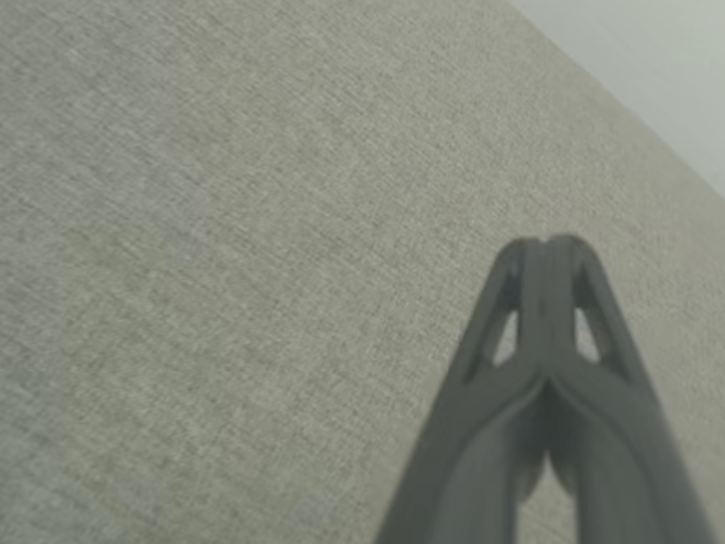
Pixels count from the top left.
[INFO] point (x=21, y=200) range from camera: 21 cm
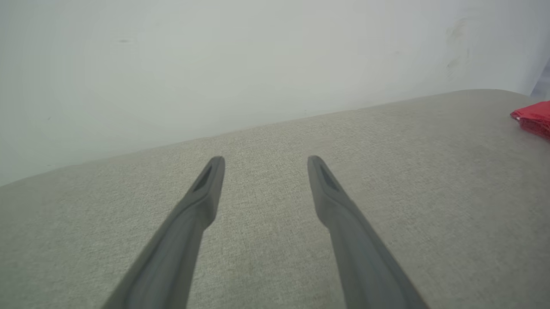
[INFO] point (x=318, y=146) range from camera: 29 cm
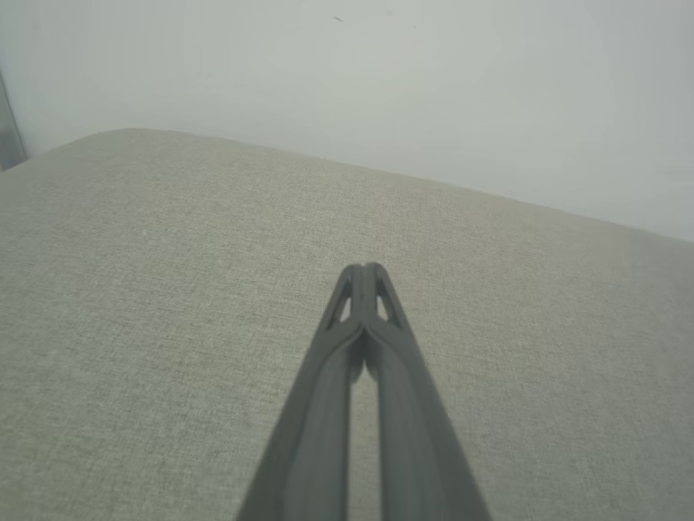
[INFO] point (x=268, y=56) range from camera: 59 cm
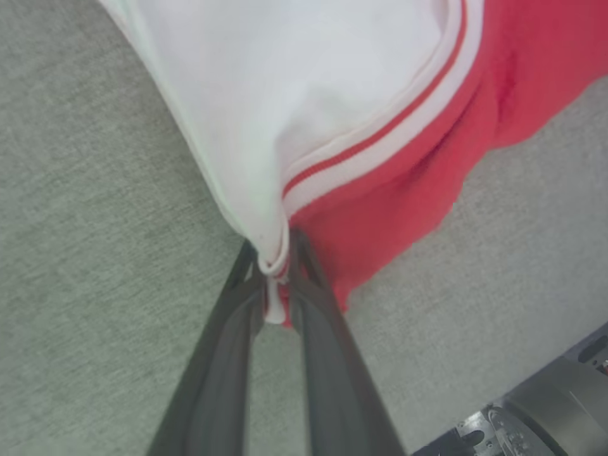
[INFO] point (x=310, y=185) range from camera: 10 cm
